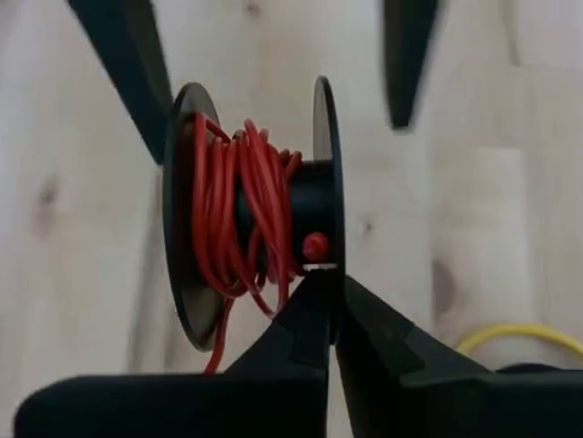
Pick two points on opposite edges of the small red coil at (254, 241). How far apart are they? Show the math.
True size ≈ 2.3 cm
Endpoints: (193, 243), (290, 240)
Size in the image = √((290 - 193)² + (243 - 240)²) = 97 px
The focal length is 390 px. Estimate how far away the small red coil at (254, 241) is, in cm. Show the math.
Distance from the camera = focal length × true size / size in the image = 390 × 2.3 / 97 = 9.2 cm
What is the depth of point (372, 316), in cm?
7.7
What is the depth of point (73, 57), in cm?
20.4
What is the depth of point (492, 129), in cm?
19.2
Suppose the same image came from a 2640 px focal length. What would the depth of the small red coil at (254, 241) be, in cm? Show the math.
Distance from the camera = focal length × true size / size in the image = 2640 × 2.3 / 97 = 62.6 cm
